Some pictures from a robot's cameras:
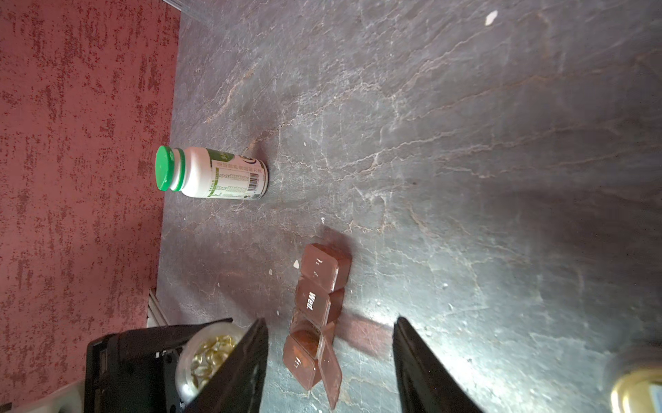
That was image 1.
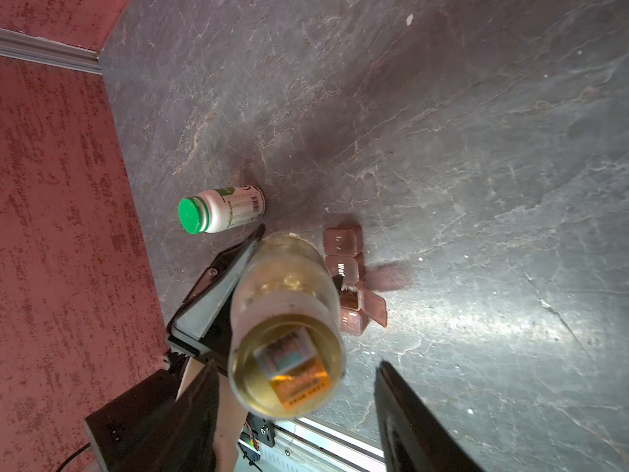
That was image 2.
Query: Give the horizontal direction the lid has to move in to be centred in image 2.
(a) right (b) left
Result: a
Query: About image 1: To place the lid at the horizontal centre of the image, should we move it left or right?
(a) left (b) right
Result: b
